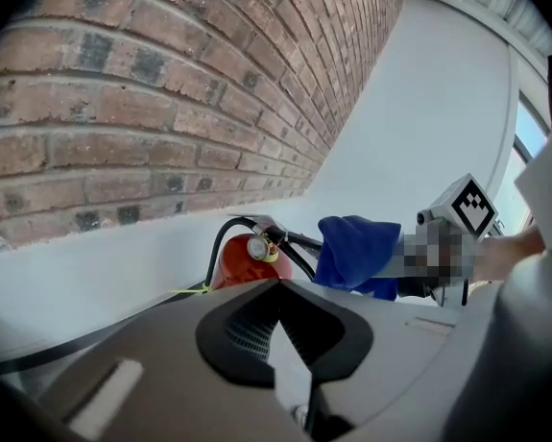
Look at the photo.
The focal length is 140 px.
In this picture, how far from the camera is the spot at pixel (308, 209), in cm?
Around 102.5 centimeters.
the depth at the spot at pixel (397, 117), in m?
The spot at pixel (397, 117) sits about 0.618 meters away.
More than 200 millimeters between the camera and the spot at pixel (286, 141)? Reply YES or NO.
YES
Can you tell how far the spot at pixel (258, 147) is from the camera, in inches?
The spot at pixel (258, 147) sits about 14.6 inches away.
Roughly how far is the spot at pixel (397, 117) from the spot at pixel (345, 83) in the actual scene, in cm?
The distance is about 48.7 centimeters.
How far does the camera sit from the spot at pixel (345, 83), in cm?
45.3 centimeters.
